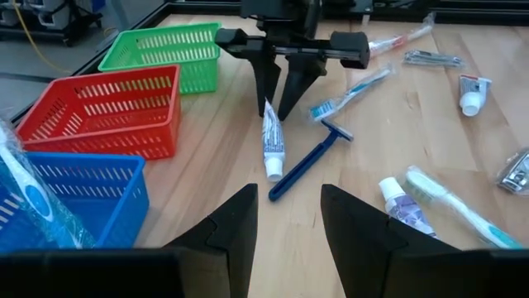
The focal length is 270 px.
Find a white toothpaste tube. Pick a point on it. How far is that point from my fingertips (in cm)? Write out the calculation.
Where the fingertips would meet: at (291, 198), depth ≈ 11.0 cm
White toothpaste tube: at (273, 131), depth ≈ 28.8 cm
Forward = object depth - fingertip depth = 28.8 - 11.0 = 17.8 cm
Right of the fingertips ≈ -0.3 cm
Down from the fingertips ≈ -4.1 cm
Straight-line distance = √(forward² + right² + down²) = √(17.8² + (-0.3)² + (-4.1)²) = 18.3 cm
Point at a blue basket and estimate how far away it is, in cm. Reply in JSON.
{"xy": [96, 182], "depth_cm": 24.8}
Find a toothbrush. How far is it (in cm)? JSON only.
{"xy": [31, 190], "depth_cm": 21.8}
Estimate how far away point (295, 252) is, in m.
0.220
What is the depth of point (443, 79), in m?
0.371
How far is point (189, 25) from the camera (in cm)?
40.8
